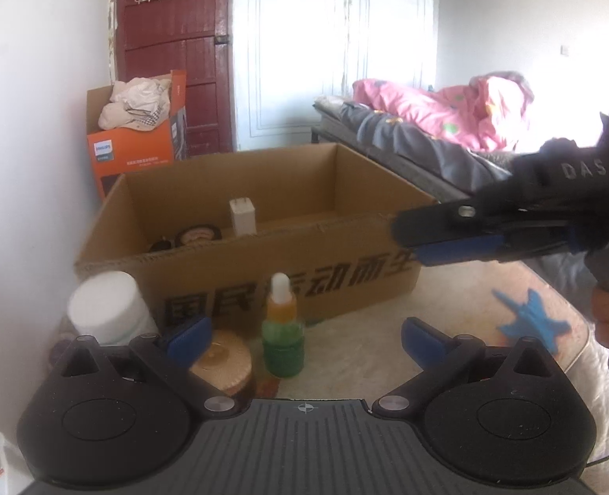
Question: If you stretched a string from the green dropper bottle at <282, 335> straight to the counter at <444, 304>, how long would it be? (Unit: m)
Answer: 0.190 meters

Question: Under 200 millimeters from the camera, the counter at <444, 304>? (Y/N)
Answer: N

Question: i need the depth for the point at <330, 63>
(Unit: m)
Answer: 1.771 meters

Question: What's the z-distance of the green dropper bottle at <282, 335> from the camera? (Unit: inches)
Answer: 7.5 inches

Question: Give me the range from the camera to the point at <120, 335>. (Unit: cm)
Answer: 13.9 centimeters

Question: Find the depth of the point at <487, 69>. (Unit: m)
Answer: 1.794 meters

